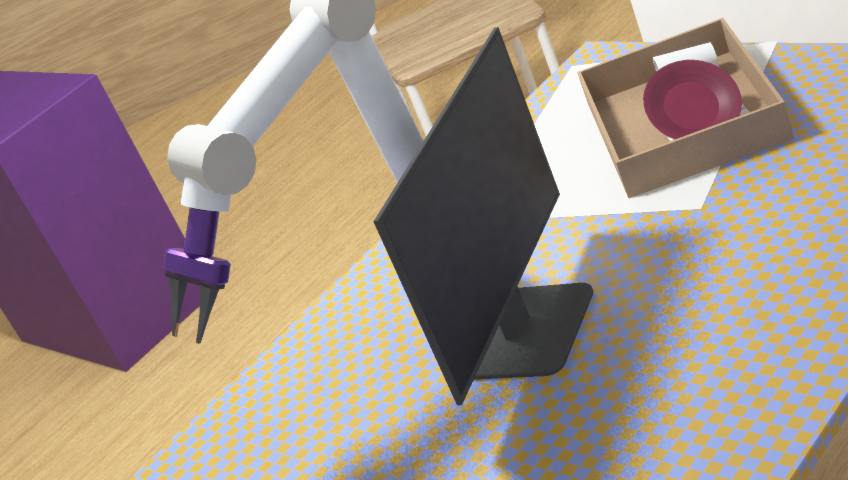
Can you see whether the monitor at x=481, y=234 or the plate at x=690, y=97 is farther from the camera? the plate
need distance the monitor at x=481, y=234 to the plate at x=690, y=97 roughly 0.65 m
Report the depth difference of the spot at pixel x=58, y=448 with respect to the spot at pixel x=827, y=367. roughly 1.75 m
